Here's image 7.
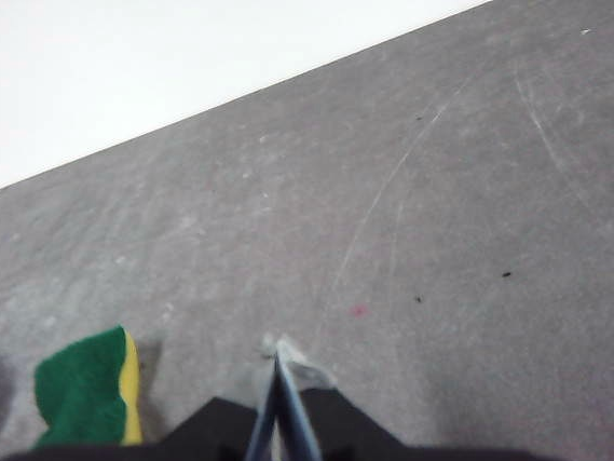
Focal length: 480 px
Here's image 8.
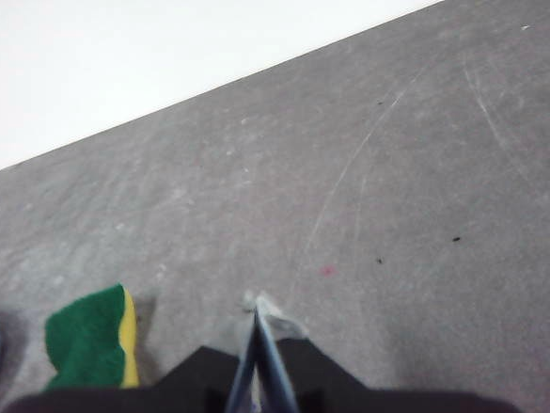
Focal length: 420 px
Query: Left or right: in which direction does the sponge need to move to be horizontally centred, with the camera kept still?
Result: right
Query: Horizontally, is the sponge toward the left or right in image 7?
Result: left
